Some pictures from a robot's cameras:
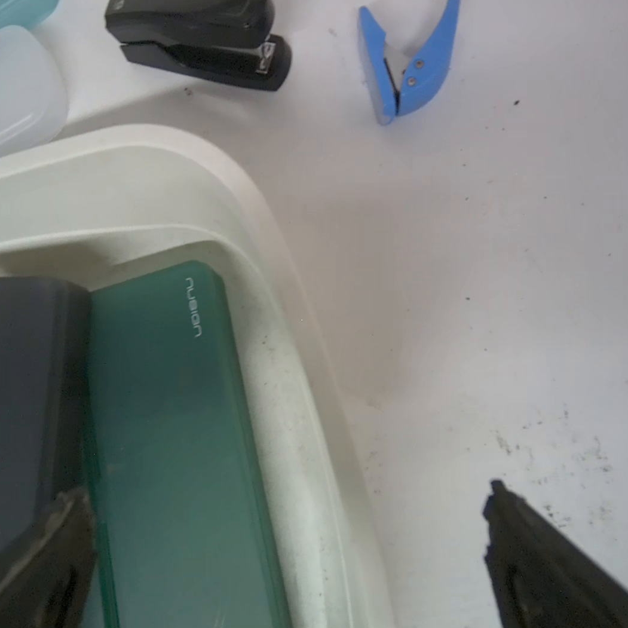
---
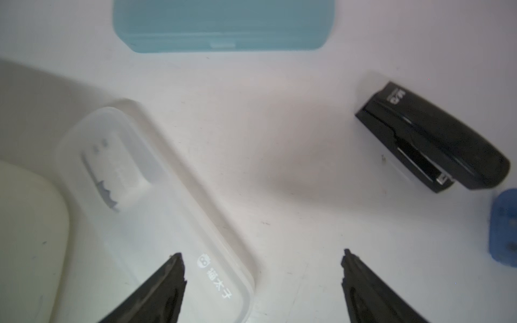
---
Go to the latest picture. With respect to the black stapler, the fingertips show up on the left side of the frame.
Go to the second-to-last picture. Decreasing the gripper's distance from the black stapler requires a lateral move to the left.
